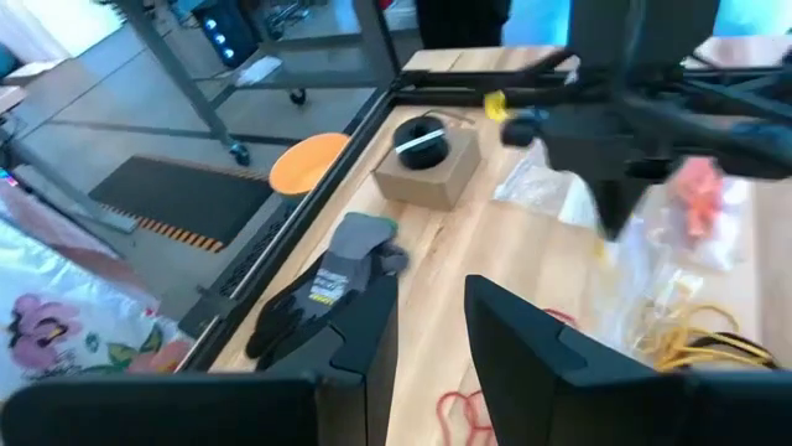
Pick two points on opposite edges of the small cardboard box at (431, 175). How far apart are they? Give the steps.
Actual size ~ 13.8 cm
Opposite edges: (382, 193), (479, 159)
Size in the image = sqrt((479 - 382)**2 + (193 - 159)**2) = 103 px
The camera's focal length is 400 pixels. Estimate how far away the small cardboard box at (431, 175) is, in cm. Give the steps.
Depth = focal length * actual size / size in the image = 400 * 13.8 / 103 = 53.6 cm
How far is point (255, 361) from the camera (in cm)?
44.3
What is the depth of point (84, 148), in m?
3.192
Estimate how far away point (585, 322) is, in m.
0.372
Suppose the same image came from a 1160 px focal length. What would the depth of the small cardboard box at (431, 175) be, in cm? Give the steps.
Depth = focal length * actual size / size in the image = 1160 * 13.8 / 103 = 155.4 cm
